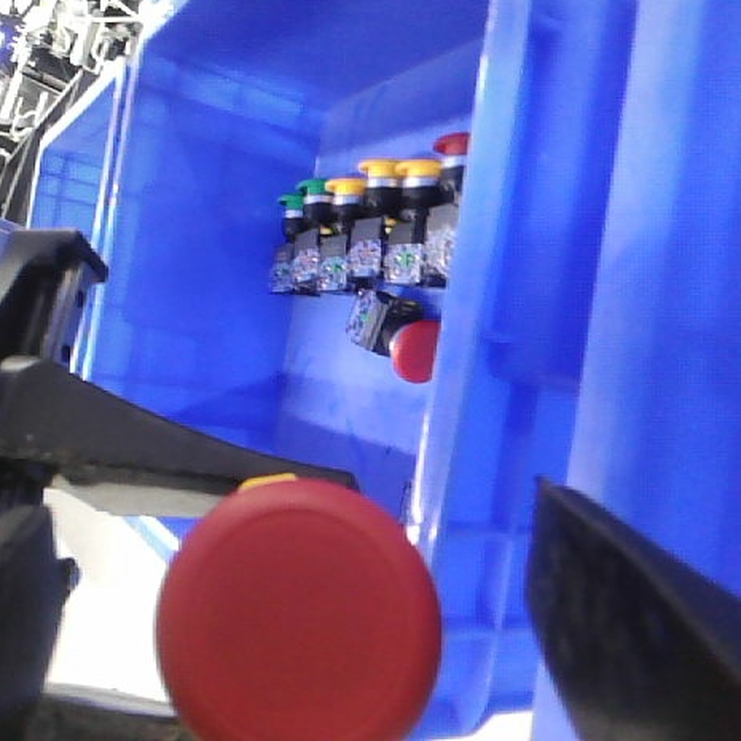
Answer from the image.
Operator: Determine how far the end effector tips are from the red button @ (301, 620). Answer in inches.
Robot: about 0.6 in
